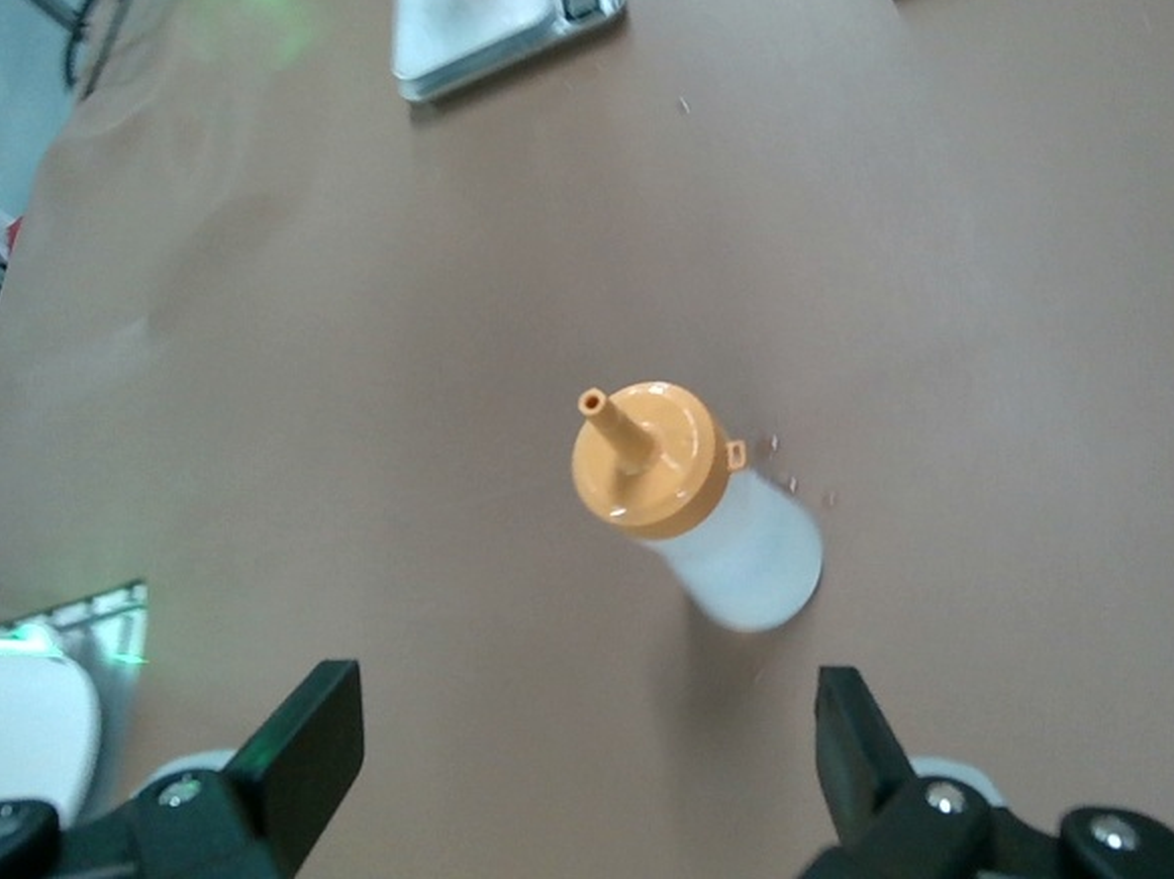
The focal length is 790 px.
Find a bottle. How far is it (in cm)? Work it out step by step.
Position in the image: (657, 469)
Endpoints: (649, 546), (744, 447)
Apparent size = sqrt((744 - 649)^2 + (546 - 447)^2) = 137 px
Real size ≈ 4.9 cm
Distance = focal length * real size / apparent size = 790 * 4.9 / 137 = 28.3 cm
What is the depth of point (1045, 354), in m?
0.391
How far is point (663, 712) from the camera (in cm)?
38.6
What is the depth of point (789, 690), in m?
0.369
